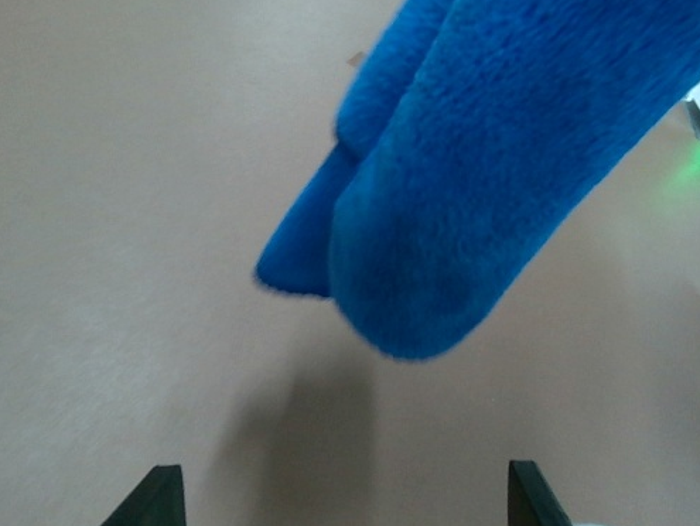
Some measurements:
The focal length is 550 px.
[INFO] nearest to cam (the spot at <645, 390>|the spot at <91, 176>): the spot at <91, 176>
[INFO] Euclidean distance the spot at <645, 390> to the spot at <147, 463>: 0.372 m
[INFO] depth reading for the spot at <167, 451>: 0.266 m
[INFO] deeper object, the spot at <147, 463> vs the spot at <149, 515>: the spot at <147, 463>
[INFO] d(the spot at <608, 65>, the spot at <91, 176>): 0.298 m
